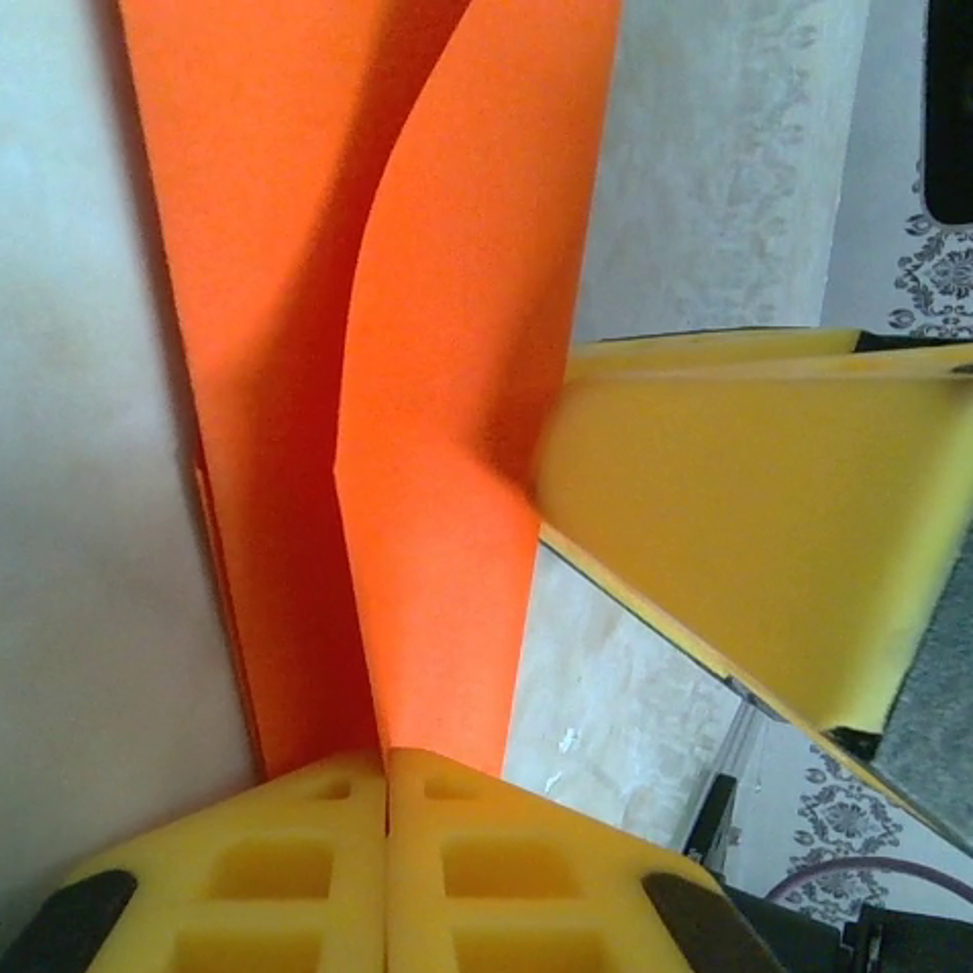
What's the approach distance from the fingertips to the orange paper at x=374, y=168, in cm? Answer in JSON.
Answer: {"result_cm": 1.3}
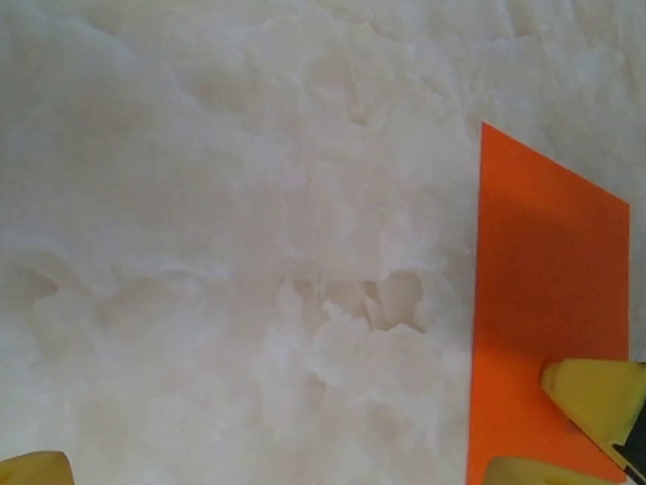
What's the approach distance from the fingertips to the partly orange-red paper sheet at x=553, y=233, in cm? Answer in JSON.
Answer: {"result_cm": 24.6}
